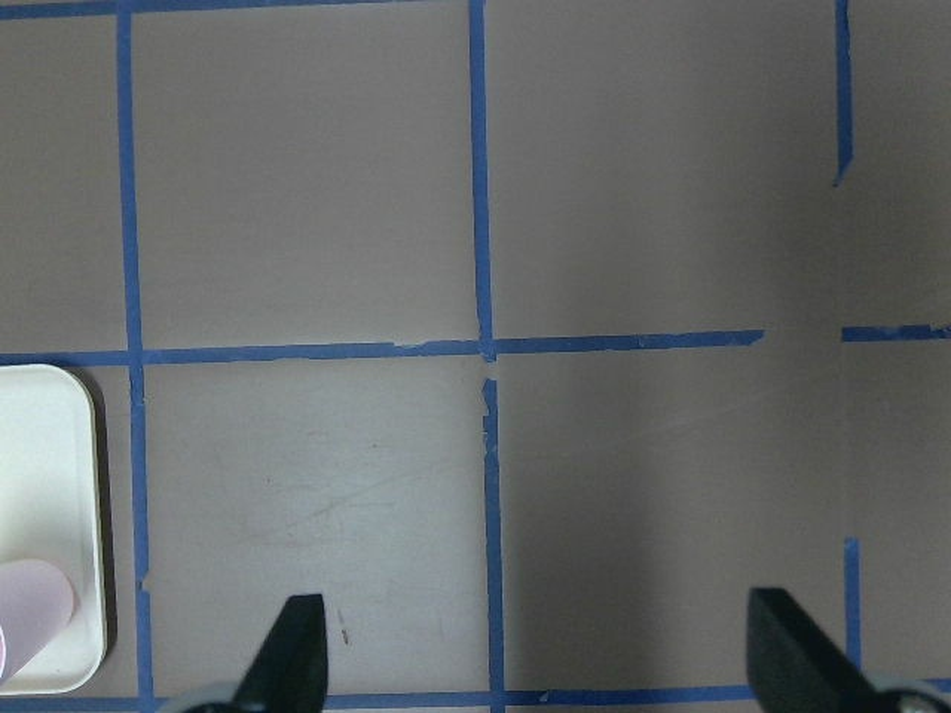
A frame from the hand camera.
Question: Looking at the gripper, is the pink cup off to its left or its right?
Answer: left

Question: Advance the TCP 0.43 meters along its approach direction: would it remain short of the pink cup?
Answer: no

